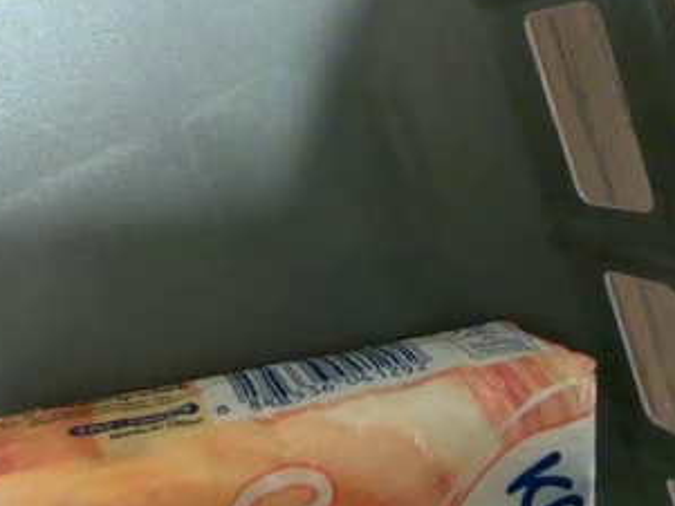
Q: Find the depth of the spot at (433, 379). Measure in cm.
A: 8.8 cm.
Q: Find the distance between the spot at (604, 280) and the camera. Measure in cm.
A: 9.9 cm.
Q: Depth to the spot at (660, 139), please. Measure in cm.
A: 8.1 cm.
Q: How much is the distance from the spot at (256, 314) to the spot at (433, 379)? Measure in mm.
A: 26 mm.
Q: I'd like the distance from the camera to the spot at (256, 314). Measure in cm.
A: 9.8 cm.
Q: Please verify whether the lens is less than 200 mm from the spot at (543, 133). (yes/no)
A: Yes.
